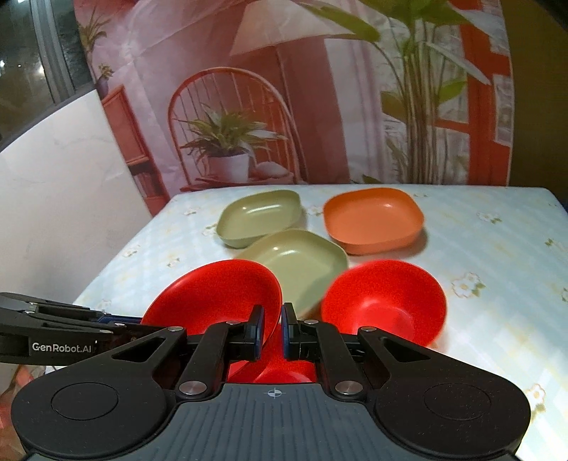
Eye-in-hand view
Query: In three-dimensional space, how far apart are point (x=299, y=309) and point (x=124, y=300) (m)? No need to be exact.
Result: Approximately 0.33 m.
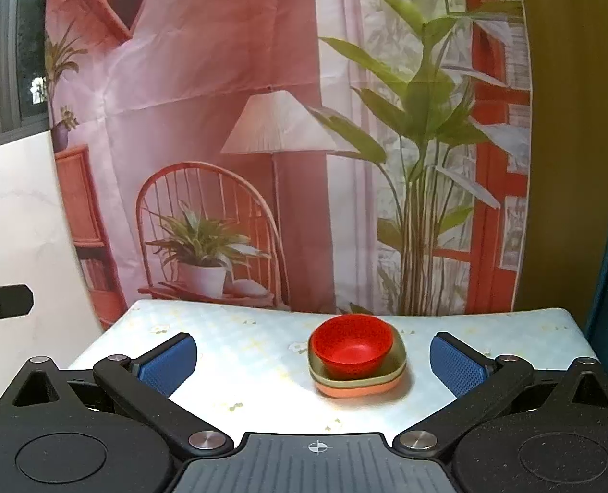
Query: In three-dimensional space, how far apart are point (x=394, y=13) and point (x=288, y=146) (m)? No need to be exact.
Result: Approximately 0.33 m.
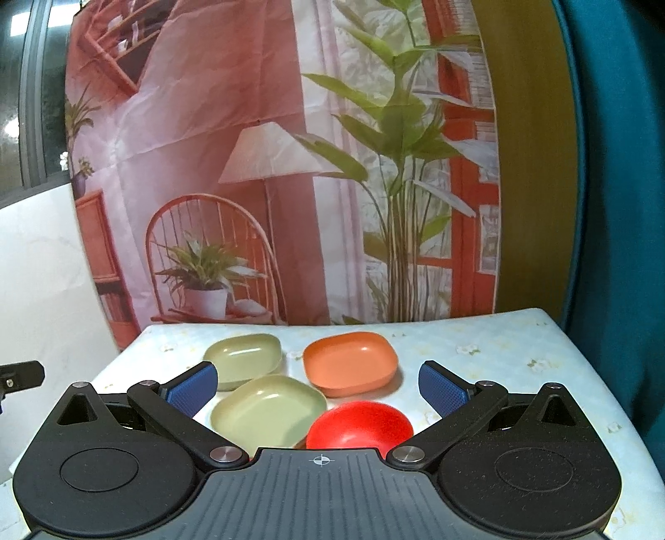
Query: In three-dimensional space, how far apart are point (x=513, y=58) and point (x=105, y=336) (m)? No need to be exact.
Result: Approximately 1.57 m.
